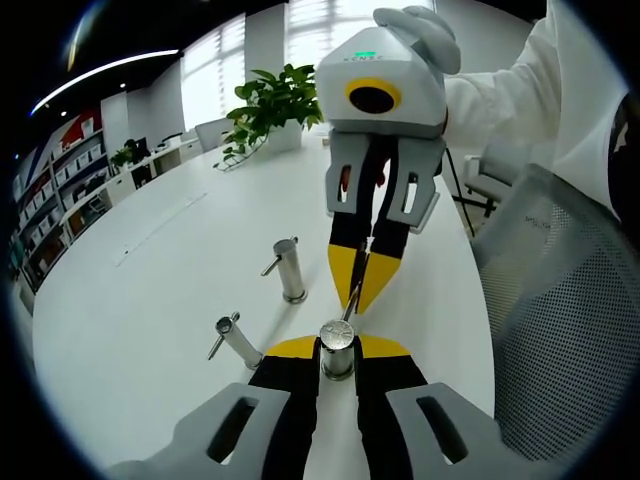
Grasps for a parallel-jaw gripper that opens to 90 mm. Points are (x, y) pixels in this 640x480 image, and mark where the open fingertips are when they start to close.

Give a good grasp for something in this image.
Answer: [[267, 259], [316, 283]]

